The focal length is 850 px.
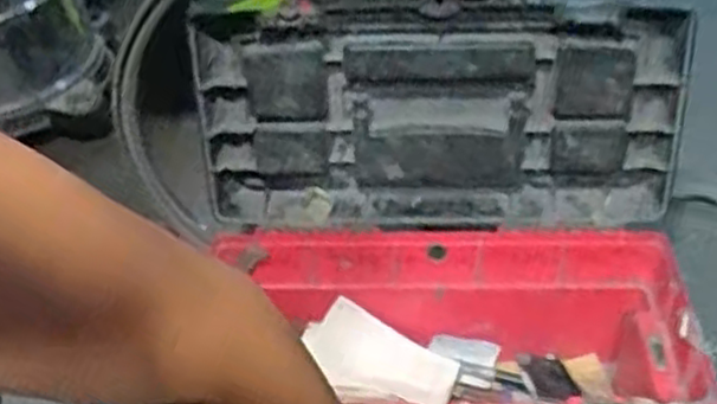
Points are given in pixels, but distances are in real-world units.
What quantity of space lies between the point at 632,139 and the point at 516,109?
10.9 centimetres

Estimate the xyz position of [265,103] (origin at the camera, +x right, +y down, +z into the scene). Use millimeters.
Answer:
(-83, -88, 774)

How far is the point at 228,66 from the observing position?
30.10 inches

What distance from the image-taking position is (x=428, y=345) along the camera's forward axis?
87.1 centimetres

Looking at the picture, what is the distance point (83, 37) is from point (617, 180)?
89.9cm

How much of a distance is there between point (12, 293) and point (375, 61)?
52.5 cm

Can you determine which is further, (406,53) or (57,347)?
(406,53)

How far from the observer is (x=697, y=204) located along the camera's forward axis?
3.515ft

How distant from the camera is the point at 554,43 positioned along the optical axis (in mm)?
726

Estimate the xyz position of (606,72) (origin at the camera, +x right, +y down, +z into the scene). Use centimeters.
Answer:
(21.7, -11.3, 74.0)

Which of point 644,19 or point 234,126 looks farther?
point 234,126

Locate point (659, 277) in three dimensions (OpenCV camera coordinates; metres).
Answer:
(0.285, 0.072, 0.795)

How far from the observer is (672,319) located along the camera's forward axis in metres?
0.729

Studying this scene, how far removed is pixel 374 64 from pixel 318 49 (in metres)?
0.050

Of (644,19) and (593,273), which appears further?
(593,273)

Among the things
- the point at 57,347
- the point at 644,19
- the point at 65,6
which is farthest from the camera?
the point at 65,6

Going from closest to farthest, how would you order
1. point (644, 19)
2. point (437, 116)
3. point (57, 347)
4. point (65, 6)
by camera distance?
point (57, 347)
point (644, 19)
point (437, 116)
point (65, 6)

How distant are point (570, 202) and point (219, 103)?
0.342m

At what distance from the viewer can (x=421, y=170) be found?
0.815 metres

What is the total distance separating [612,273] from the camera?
80.1cm

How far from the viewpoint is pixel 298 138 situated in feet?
2.558

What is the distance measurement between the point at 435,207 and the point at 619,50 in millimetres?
227

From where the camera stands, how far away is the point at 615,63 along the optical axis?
0.734 m
